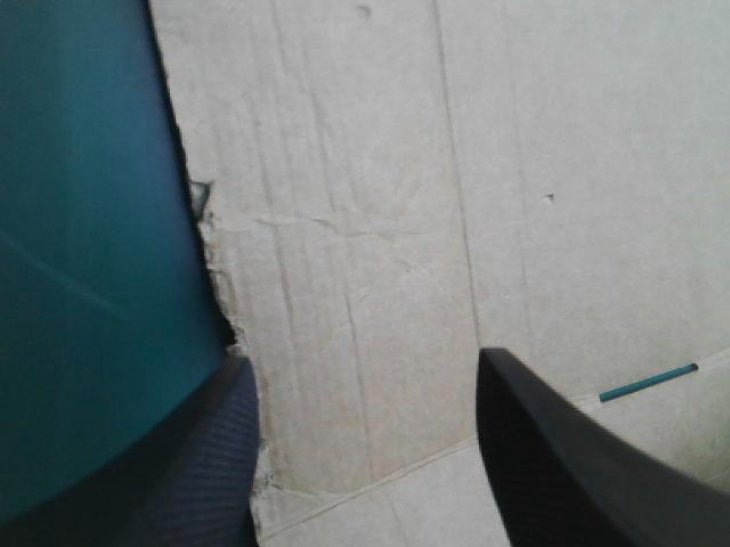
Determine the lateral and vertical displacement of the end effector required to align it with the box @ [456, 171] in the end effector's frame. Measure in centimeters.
right by 3.7 cm, up by 2.2 cm
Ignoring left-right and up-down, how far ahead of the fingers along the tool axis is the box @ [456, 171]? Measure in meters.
0.112 m
